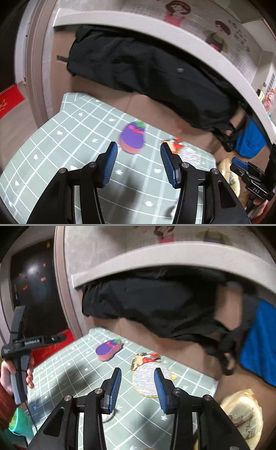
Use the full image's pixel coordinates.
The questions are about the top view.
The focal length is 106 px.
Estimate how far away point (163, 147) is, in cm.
10.5
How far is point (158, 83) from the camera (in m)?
0.29
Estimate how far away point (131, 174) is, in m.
0.23
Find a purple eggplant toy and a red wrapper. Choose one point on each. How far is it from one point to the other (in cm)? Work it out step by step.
Purple eggplant toy: pixel (132, 141), depth ≈ 26.9 cm
Red wrapper: pixel (176, 144), depth ≈ 34.4 cm
Difference in the image plane ≈ 15.0 cm
Depth difference = 34.4 - 26.9 = 7.5 cm
Distance = √(difference in the image plane² + depth difference²) = √(15.0² + 7.5²) = 16.8 cm
